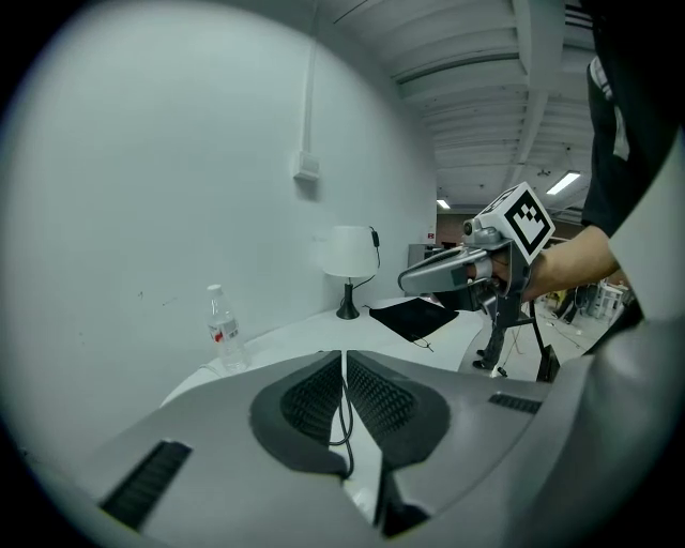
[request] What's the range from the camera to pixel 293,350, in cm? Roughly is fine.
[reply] 43 centimetres from the camera.
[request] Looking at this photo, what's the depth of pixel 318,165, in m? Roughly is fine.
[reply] 0.50 metres, roughly.
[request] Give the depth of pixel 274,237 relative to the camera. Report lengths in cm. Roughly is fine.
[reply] Depth: 49 centimetres.
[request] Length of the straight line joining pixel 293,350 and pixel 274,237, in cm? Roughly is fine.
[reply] Around 35 centimetres.
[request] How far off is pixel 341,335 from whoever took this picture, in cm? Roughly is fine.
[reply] The depth is 51 centimetres.
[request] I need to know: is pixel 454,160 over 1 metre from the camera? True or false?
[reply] true
